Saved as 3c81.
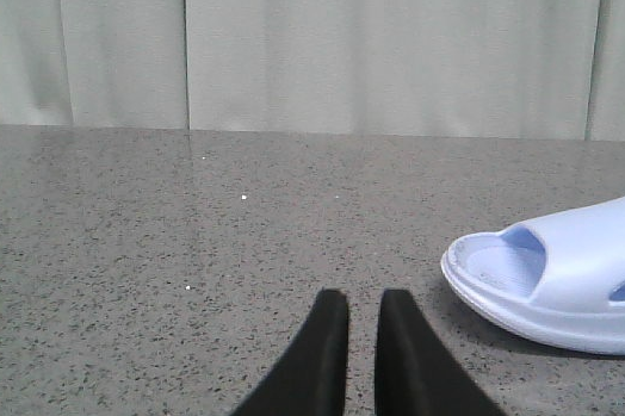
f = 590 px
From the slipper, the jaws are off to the left as seen in the photo.
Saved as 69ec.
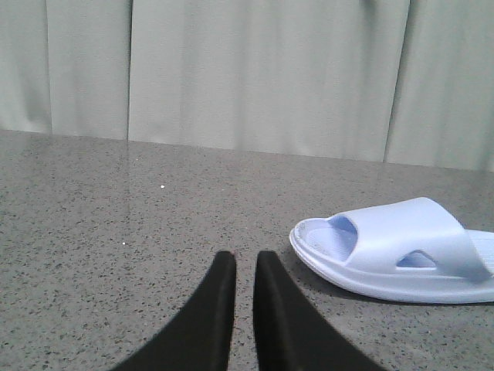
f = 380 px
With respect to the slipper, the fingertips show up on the left side of the frame.
